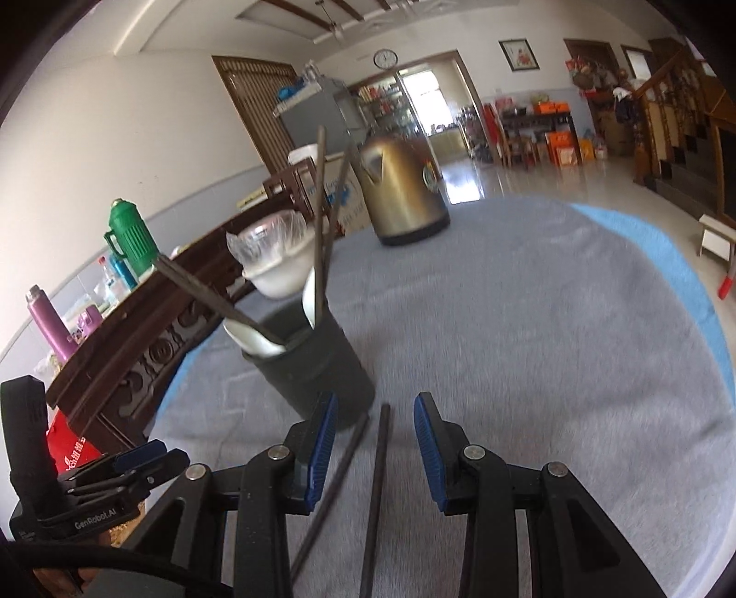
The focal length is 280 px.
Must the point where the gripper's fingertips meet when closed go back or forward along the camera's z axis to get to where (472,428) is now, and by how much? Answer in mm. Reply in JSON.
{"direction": "forward", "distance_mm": 60}

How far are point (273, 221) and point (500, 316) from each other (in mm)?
433

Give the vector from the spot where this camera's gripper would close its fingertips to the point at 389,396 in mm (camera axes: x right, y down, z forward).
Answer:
(15, 28, 118)

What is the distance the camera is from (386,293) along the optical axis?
0.399m

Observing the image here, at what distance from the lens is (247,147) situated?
6.351 ft

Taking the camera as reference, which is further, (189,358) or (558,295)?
(189,358)

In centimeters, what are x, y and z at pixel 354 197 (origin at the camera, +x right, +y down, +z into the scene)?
(-14.4, -110.1, 227.7)

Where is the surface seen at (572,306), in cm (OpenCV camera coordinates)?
(19.4, -1.8, 22.4)

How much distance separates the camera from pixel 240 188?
73.69 inches

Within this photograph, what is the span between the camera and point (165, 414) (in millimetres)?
365

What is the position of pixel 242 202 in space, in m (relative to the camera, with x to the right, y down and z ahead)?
(-0.886, -0.838, 1.667)

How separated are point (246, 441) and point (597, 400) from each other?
31.6 centimetres

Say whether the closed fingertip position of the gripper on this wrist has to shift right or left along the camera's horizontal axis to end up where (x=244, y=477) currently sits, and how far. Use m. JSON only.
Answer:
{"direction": "left", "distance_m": 0.036}

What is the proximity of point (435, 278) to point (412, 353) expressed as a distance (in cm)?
14.0

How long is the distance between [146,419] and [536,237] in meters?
0.779

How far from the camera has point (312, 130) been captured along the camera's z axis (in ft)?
7.655

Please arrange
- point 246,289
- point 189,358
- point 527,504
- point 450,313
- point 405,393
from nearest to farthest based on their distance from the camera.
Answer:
point 527,504, point 405,393, point 450,313, point 189,358, point 246,289

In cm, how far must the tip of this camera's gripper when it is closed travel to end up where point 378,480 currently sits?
8.7

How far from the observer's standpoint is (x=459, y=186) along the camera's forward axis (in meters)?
3.093

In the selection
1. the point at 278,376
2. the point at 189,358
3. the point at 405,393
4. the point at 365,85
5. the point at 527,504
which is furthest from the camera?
the point at 365,85

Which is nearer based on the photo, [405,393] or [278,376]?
[278,376]

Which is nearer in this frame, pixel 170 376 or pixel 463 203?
pixel 170 376

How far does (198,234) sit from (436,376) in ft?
6.098

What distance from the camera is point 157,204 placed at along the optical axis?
4.063 feet

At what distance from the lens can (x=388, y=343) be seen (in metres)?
0.310

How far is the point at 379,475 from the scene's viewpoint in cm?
18.0

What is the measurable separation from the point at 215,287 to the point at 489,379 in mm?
662
